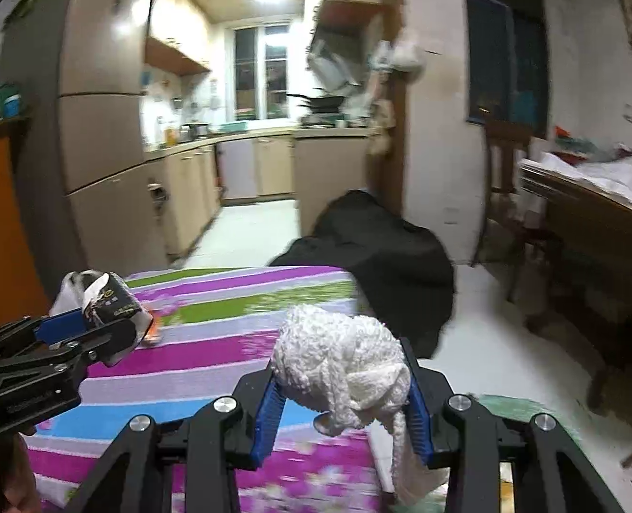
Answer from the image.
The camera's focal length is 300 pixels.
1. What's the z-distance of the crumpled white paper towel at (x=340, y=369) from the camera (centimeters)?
about 8.2 cm
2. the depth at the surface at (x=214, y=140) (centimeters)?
about 269.6 cm
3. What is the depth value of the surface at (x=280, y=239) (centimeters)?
about 224.3 cm
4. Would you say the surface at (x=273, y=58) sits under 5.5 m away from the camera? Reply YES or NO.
YES
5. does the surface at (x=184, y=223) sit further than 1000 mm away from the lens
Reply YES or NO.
YES
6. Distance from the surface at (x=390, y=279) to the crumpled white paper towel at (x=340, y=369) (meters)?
about 1.154 m
